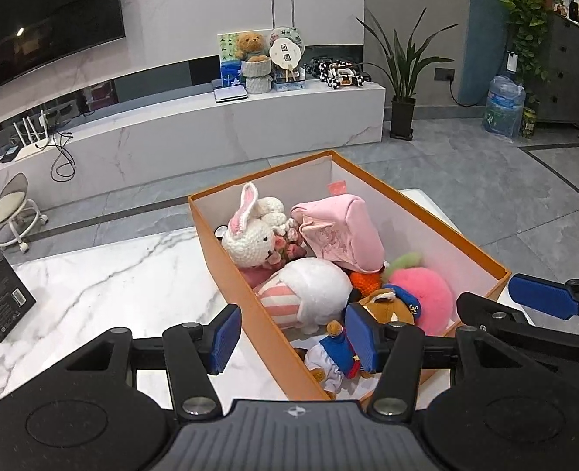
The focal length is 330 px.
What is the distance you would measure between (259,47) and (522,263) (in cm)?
146.2

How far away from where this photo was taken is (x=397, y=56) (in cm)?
149.6

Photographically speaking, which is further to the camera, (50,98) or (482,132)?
(482,132)

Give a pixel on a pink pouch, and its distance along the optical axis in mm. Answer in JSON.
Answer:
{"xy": [344, 232], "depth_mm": 329}

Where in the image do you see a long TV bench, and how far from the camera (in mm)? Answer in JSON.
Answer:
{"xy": [207, 125], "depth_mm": 1380}

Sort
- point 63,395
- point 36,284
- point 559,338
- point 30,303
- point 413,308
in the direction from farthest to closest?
point 36,284 > point 30,303 > point 413,308 > point 559,338 > point 63,395

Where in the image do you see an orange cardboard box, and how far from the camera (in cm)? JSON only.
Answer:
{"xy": [224, 254], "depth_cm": 29.8}

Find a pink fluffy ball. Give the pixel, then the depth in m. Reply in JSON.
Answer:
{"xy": [423, 291], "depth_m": 0.320}

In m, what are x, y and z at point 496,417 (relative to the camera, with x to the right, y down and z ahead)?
(0.042, 0.038, 0.049)

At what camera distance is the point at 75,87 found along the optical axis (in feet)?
4.17

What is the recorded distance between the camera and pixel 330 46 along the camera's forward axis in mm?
1531

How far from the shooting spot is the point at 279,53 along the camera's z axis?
1.39m

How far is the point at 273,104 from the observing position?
1404 millimetres

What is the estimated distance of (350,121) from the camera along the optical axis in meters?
1.56

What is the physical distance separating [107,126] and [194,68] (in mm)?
523

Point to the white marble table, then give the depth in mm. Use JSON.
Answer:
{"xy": [120, 283], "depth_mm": 434}

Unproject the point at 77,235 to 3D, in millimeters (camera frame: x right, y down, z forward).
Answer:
(-917, 2, 1188)

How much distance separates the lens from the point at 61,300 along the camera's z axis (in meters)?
0.41

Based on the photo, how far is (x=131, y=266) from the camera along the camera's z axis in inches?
18.00

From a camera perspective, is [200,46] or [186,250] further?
[200,46]

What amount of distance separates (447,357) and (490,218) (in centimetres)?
133.6

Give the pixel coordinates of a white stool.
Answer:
[11,213]

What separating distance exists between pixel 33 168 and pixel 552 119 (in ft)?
11.14
